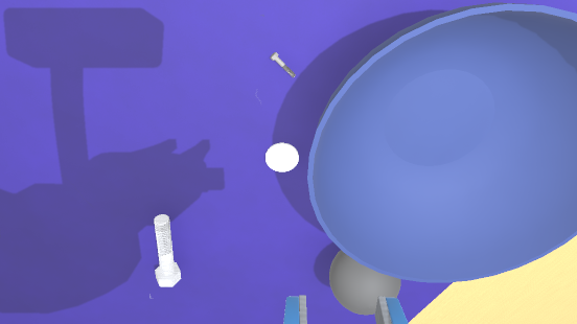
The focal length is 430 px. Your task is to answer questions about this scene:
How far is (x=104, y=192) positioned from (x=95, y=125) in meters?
0.060

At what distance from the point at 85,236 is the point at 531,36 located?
0.354 meters

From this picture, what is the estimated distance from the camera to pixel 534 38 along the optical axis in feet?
0.792

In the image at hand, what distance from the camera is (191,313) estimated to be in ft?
1.362

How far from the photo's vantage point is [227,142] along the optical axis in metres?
0.310

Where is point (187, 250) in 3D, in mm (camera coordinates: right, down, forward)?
(-86, 75, 369)

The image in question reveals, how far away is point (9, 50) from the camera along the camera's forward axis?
271 millimetres

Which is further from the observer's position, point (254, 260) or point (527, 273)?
point (527, 273)

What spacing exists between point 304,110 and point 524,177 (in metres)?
0.161

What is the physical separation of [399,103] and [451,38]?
0.054m

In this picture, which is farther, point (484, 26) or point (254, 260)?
point (254, 260)

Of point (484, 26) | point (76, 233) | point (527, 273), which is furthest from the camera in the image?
point (527, 273)

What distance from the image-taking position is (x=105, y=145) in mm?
310

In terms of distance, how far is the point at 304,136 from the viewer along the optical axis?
307mm

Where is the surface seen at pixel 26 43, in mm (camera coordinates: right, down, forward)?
(-164, -74, 268)

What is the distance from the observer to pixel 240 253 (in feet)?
1.218

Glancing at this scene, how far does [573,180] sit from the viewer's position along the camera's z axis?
0.278 metres
